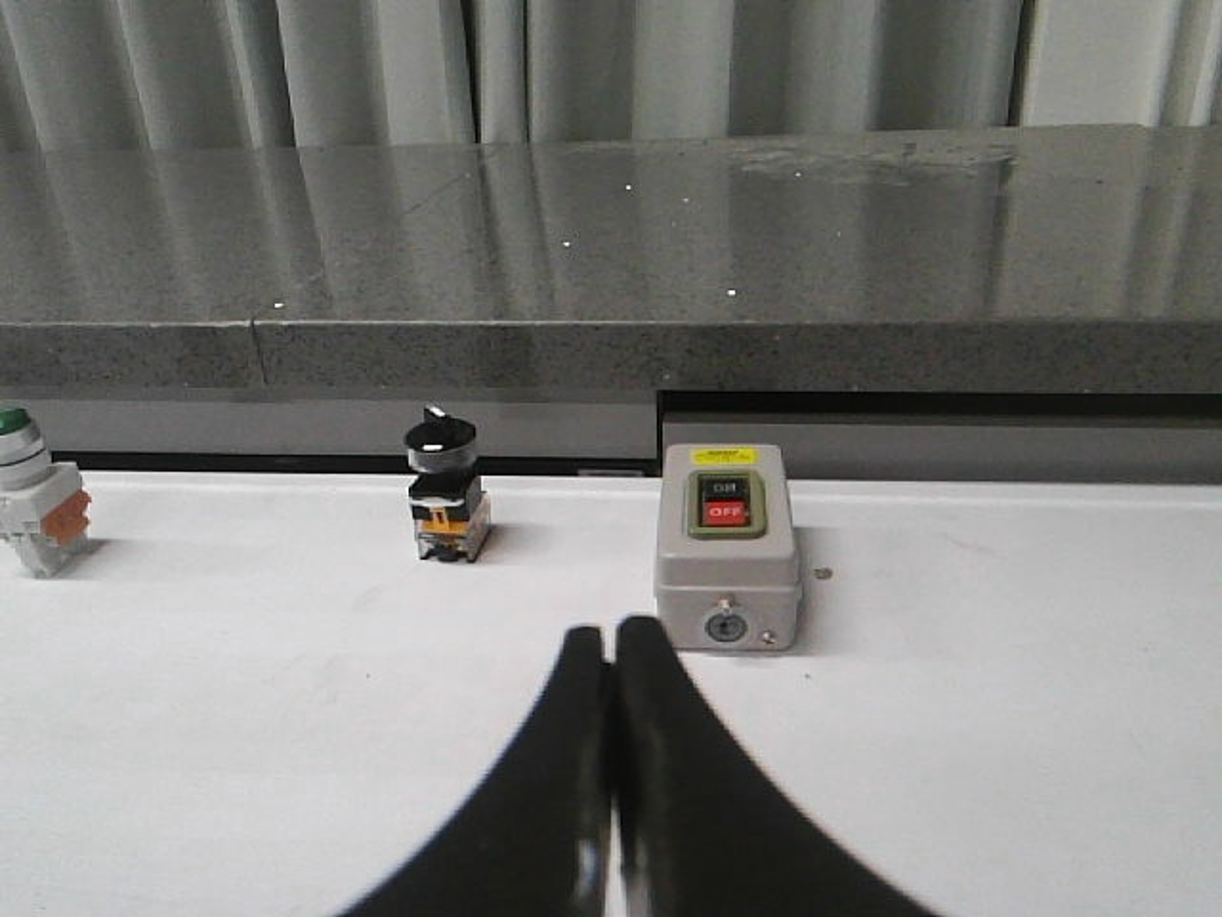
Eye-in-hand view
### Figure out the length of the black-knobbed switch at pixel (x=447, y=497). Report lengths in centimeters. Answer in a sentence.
The span of the black-knobbed switch at pixel (x=447, y=497) along its longest direction is 8 centimeters.

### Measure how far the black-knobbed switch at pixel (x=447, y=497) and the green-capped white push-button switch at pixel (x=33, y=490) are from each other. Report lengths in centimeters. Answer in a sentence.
From the black-knobbed switch at pixel (x=447, y=497) to the green-capped white push-button switch at pixel (x=33, y=490) it is 20 centimeters.

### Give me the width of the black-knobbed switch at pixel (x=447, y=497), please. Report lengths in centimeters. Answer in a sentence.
Measured across, the black-knobbed switch at pixel (x=447, y=497) comes to 3 centimeters.

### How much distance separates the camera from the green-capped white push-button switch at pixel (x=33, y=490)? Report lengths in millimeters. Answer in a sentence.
The green-capped white push-button switch at pixel (x=33, y=490) appears at a camera distance of 452 millimeters.

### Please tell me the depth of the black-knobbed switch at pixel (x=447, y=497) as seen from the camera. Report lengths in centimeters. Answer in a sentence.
The distance between the lens and the black-knobbed switch at pixel (x=447, y=497) is 45 centimeters.

